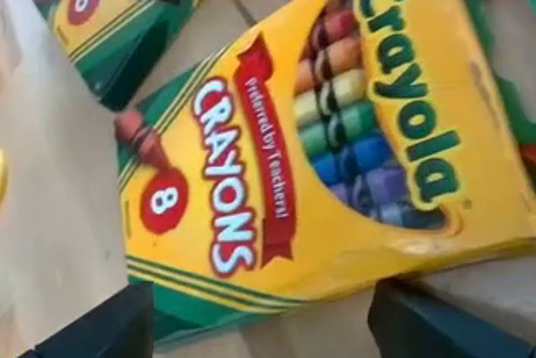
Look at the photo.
Is the arm lined up on the yellow-and-green crayon box at (324, 174), give or take 1 centimetre? (Y/N) -> N.
